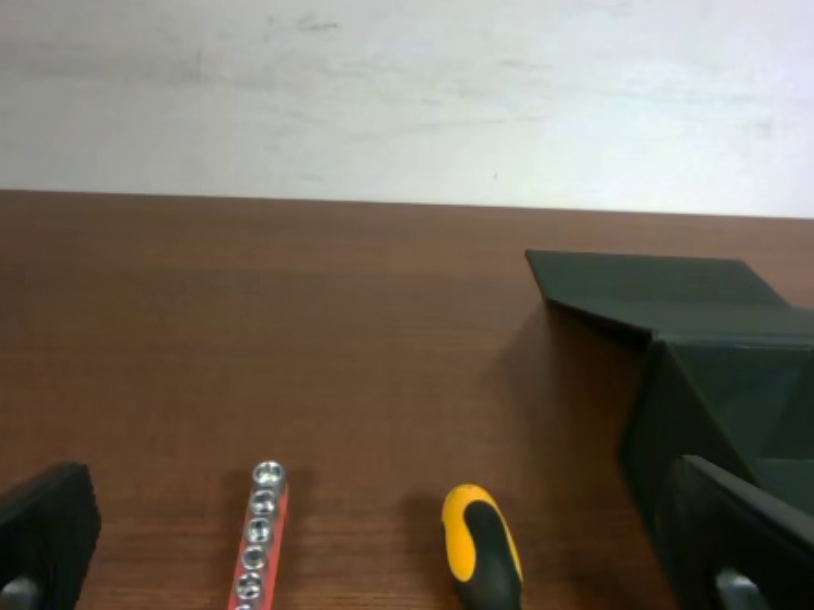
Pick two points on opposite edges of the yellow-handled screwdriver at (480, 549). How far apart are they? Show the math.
Physical span ≈ 2.8 cm
Edge pixels: (447, 561), (512, 539)
Apparent span = sqrt((512 - 447)^2 + (561 - 539)^2) = 69 px
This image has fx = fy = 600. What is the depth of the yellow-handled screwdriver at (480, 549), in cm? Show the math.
Depth = focal length * physical span / apparent span = 600 * 2.8 / 69 = 24.3 cm
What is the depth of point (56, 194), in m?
0.604
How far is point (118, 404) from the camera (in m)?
0.347
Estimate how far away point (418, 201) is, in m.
0.637
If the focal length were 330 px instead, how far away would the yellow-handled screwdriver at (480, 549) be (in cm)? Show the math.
Depth = focal length * physical span / apparent span = 330 * 2.8 / 69 = 13.4 cm
